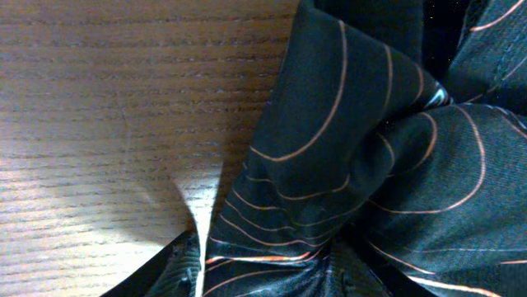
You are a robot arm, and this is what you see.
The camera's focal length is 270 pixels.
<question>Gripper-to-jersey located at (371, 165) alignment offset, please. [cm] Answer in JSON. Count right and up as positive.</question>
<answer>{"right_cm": 3.0, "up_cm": 3.6}</answer>
